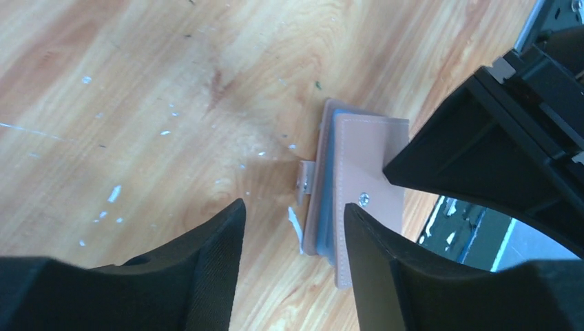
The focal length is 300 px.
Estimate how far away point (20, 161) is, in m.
0.126
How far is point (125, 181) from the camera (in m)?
0.146
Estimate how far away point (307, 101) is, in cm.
19.2
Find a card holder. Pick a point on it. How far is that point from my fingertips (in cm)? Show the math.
Where the fingertips would meet: pixel (295, 205), depth ≈ 14.9 cm
Card holder: pixel (363, 137), depth ≈ 18.2 cm
Ahead = object depth − fingertip depth = 18.2 − 14.9 = 3.3 cm
Right of the fingertips ≈ 4.2 cm
Down from the fingertips ≈ -3.7 cm
Straight-line distance = √(ahead² + right² + down²) = √(3.3² + 4.2² + (-3.7)²) = 6.5 cm
